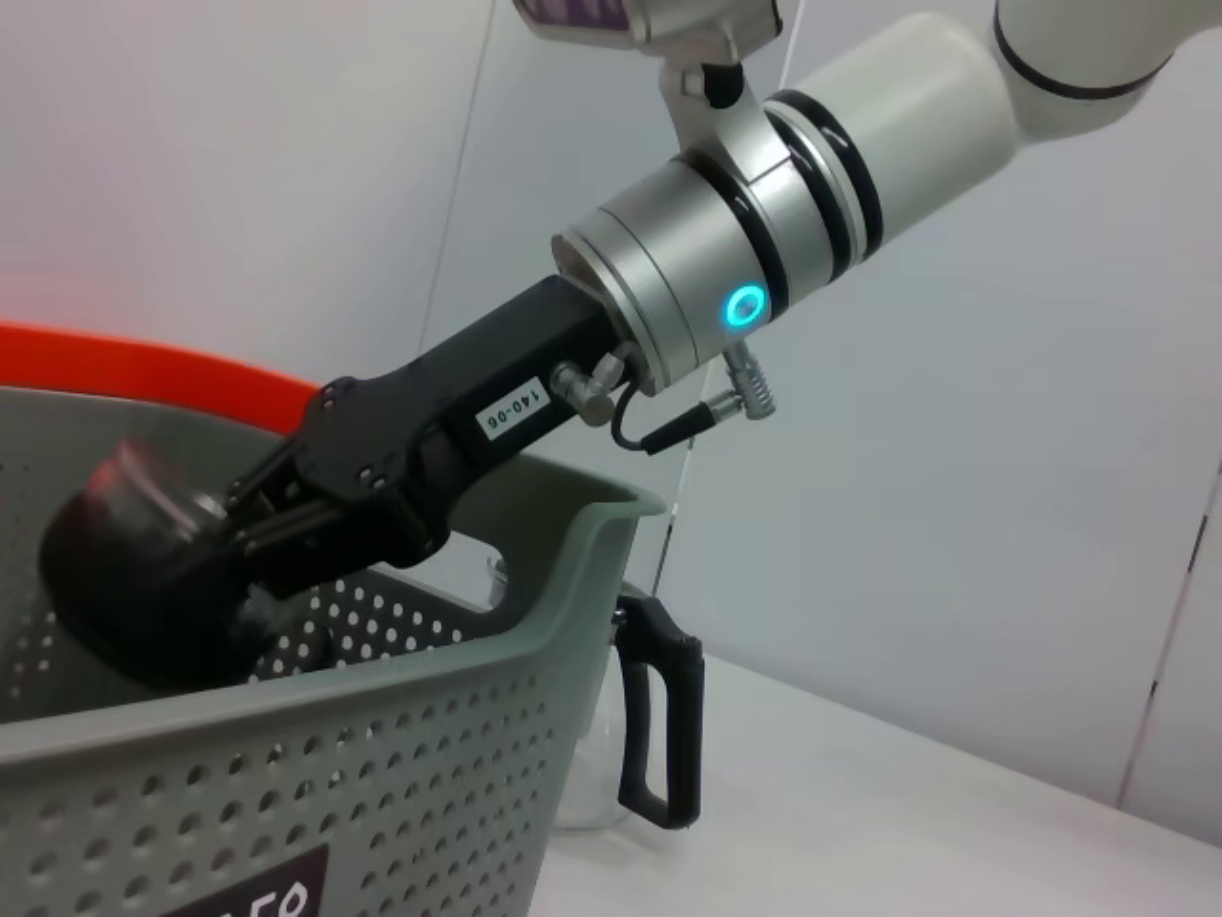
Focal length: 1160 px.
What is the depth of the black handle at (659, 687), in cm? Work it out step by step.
True span ≈ 10.6 cm
Edges: (659, 602), (659, 826)
Span in pixels = 826 - 602 = 224 px
Distance from the camera = focal length × true span / span in pixels = 1160 × 10.6 / 224 = 54.9 cm
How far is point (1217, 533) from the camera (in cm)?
79.5
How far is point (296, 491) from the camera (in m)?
0.348
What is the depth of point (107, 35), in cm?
45.9
